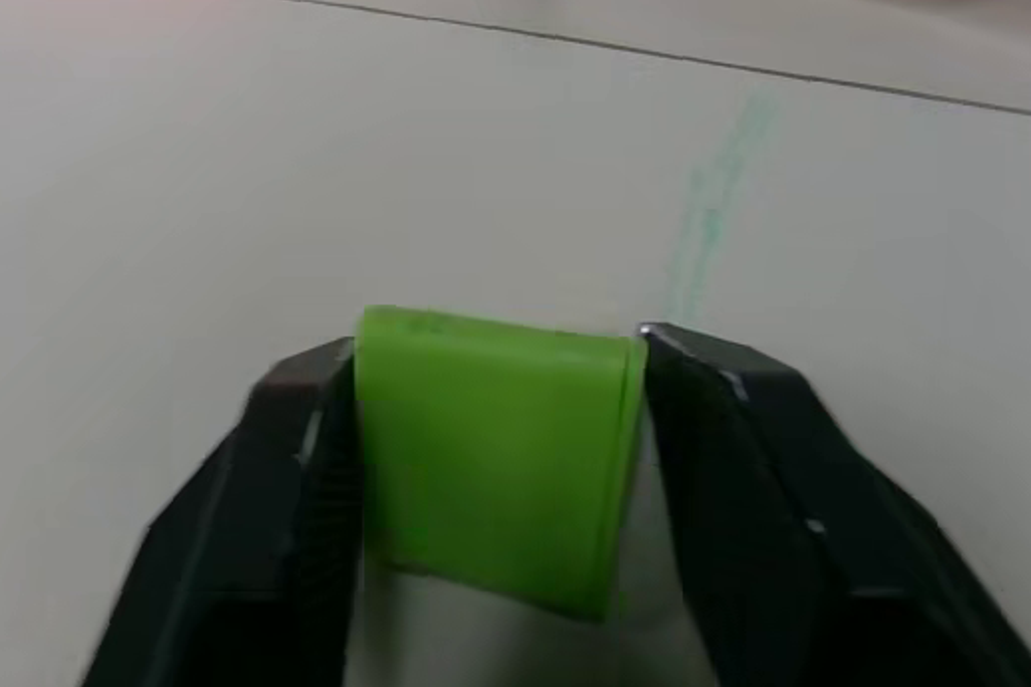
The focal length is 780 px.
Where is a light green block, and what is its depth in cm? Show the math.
Pixel: (490, 462)
Edge pixels: (363, 446), (629, 482)
Size in the image = sqrt((629 - 363)**2 + (482 - 446)**2) = 268 px
Physical size ~ 2.9 cm
Distance from the camera = focal length * physical size / size in the image = 780 * 2.9 / 268 = 8.4 cm
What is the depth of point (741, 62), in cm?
14.9
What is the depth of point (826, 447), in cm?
6.5
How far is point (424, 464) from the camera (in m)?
0.086
